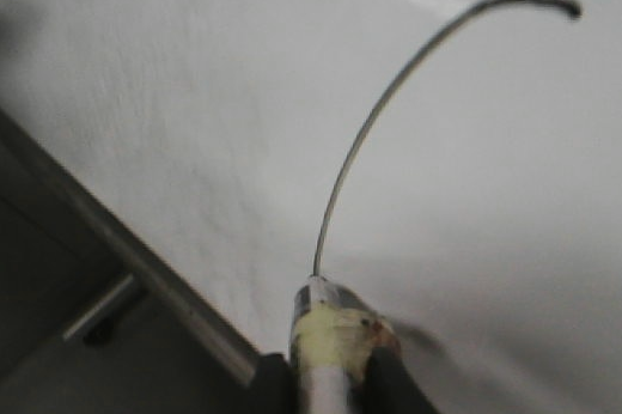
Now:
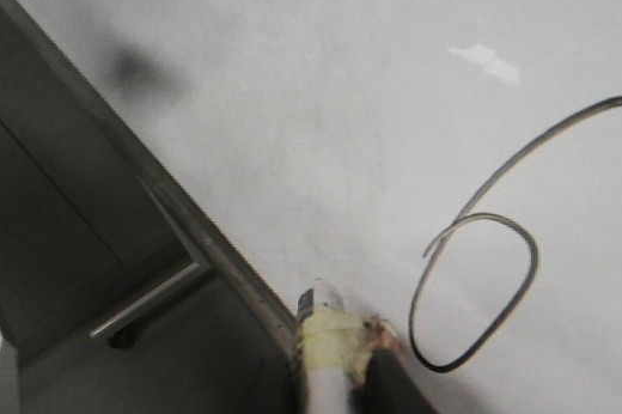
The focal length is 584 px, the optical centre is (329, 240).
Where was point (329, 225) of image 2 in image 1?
[220, 198]
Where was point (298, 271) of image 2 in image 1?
[199, 253]
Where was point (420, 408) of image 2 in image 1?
on the gripper
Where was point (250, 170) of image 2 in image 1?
[134, 148]
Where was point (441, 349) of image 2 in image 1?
hidden
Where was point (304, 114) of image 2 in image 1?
[174, 75]
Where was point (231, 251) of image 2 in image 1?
[131, 241]
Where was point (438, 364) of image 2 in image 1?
hidden
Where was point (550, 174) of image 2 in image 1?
[429, 104]
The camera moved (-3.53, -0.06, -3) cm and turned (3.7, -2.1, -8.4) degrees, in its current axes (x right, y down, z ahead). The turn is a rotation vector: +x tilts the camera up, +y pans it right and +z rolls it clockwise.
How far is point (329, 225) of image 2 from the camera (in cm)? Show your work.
Same point in image 1: (220, 198)
Lens distortion: small
Corrected for the turn = (220, 198) rotated by (-3.7, 2.1, 8.4) degrees = (247, 222)
Parallax in x = 247 − 329 = -82 px
Pixels from centre = 247 − 329 = -82 px
Depth = (focal length × move right − pixels from centre × move ahead) / parallax = (584 × (-3.53) − (-82) × (-3)) / (-82) = (-2061.52 − 246) / (-82) = -2307.52 / (-82) = 28.1 cm
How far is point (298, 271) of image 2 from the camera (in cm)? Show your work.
Same point in image 1: (199, 253)
Lens distortion: small
Corrected for the turn = (199, 253) rotated by (-3.7, 2.1, 8.4) degrees = (218, 273)
Parallax in x = 218 − 298 = -80 px
Pixels from centre = 218 − 329 = -111 px
Depth = (focal length × move right − pixels from centre × move ahead) / parallax = (584 × (-3.53) − (-111) × (-3)) / (-80) = (-2061.52 − 333) / (-80) = -2394.52 / (-80) = 29.9 cm
